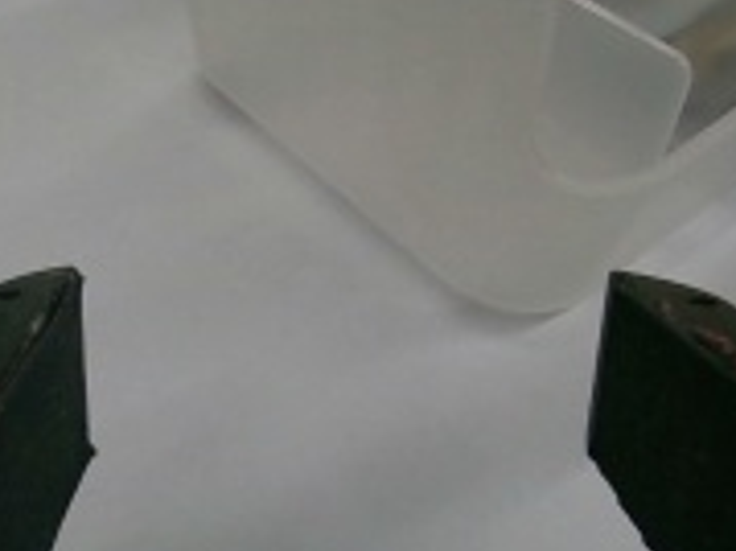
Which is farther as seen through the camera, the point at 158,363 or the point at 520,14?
the point at 158,363

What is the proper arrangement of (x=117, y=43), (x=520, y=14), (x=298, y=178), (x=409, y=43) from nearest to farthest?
(x=520, y=14) → (x=409, y=43) → (x=298, y=178) → (x=117, y=43)

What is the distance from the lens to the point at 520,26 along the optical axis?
15.0 cm

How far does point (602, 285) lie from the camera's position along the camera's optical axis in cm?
21.7

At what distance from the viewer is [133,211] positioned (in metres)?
0.220

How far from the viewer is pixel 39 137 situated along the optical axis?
0.765 ft

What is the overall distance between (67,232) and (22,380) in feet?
0.476

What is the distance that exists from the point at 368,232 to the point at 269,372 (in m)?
0.048

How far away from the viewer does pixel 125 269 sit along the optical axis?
20.8cm

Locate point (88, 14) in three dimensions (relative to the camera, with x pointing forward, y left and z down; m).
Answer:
(0.271, 0.087, -0.082)

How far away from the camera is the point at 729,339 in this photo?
89 millimetres

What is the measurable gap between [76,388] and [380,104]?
114 millimetres

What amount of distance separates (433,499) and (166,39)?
6.39 inches

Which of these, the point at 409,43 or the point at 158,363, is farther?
the point at 158,363

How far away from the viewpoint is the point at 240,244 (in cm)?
21.7

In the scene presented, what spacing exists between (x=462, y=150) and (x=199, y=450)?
8.0 centimetres

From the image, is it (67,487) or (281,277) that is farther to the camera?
(281,277)

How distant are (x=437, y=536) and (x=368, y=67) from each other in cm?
9.5

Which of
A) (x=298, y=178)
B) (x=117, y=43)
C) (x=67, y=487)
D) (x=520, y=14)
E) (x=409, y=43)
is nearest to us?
(x=67, y=487)

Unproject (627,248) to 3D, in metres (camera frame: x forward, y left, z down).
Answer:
(0.204, -0.056, -0.006)

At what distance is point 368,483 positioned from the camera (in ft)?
0.591

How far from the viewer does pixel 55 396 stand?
8.7 centimetres

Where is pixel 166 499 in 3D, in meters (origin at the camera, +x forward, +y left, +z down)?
(0.173, 0.040, 0.044)
